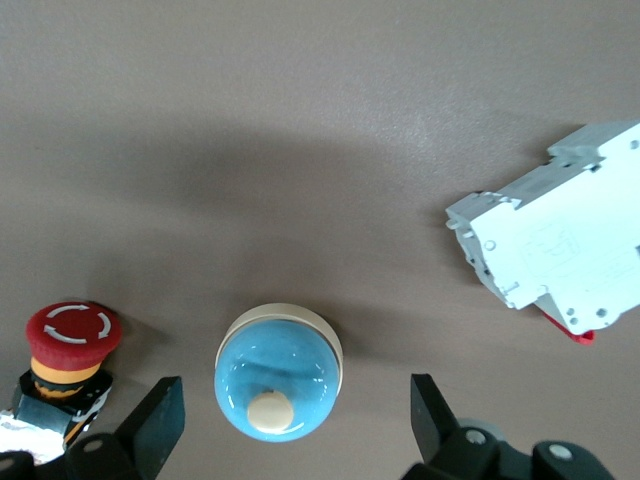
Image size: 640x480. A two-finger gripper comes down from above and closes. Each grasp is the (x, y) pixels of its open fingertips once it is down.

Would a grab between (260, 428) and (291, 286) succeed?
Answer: Yes

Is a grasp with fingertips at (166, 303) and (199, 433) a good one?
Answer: No

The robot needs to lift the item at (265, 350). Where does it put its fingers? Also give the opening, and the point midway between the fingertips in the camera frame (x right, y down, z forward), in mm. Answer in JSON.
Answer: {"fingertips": [[201, 342], [360, 378]], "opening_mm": 79, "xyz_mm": [-20, 58, 188]}

